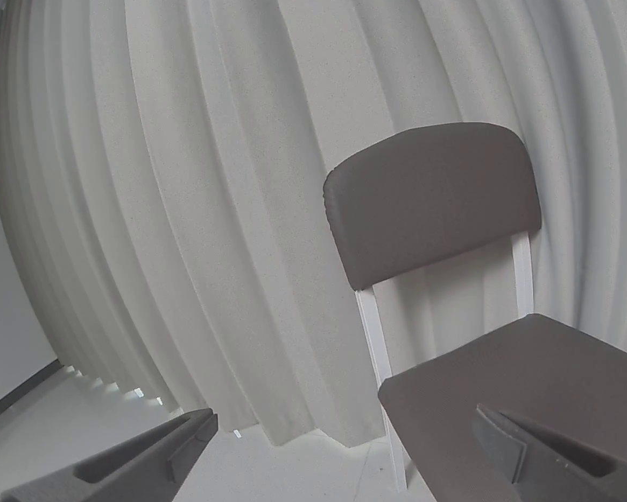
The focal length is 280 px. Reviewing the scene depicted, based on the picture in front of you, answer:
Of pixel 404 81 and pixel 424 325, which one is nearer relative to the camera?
pixel 404 81

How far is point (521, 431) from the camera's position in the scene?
55 millimetres

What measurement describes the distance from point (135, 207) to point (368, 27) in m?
0.69

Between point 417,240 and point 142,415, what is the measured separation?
138.7 centimetres

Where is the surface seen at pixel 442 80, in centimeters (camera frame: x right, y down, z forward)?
(23.4, -32.7, 45.1)

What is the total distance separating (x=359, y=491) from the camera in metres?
0.58

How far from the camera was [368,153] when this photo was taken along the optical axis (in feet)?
1.23

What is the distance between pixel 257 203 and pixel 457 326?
51.3 cm

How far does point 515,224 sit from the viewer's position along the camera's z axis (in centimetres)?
41.1

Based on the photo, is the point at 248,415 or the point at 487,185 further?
the point at 248,415

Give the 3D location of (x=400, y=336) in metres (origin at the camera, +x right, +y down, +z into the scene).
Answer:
(0.197, 0.195, 0.601)

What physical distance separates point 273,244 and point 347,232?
9.19 inches

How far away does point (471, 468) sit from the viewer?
22.0 cm

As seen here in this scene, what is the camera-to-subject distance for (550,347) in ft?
1.12

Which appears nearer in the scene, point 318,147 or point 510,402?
point 510,402

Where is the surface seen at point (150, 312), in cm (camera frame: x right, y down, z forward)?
(-53.8, 19.3, 83.6)

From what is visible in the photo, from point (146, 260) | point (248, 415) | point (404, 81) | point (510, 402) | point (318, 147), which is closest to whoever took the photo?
point (510, 402)

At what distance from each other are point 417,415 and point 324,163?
46.9 centimetres

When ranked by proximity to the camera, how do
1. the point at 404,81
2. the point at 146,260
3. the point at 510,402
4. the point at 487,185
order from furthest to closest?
1. the point at 146,260
2. the point at 404,81
3. the point at 487,185
4. the point at 510,402

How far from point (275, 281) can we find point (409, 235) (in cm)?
34.1

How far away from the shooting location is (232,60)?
0.48 meters

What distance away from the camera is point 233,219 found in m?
0.66

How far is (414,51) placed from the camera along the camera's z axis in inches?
17.18
